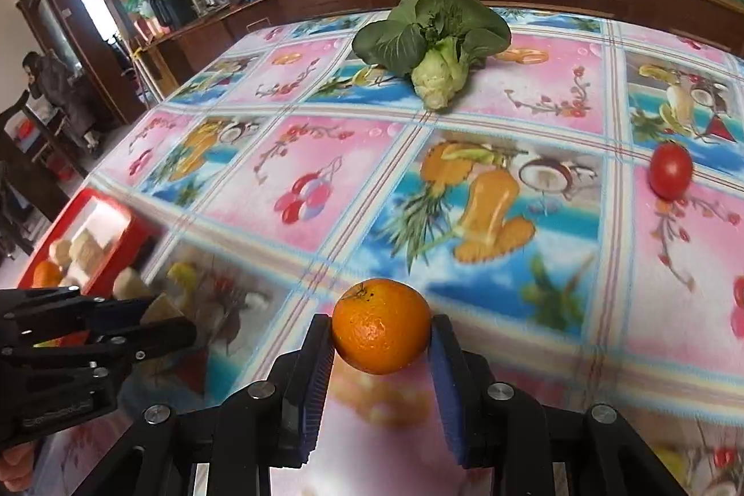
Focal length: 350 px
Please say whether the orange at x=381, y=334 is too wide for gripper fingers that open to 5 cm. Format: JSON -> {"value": false}
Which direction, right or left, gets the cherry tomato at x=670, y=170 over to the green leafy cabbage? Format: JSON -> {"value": "left"}
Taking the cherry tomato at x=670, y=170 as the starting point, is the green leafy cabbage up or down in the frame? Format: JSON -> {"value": "up"}
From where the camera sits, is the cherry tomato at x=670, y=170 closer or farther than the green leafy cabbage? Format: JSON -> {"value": "closer"}
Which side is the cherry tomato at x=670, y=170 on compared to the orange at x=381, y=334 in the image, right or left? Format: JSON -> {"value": "right"}
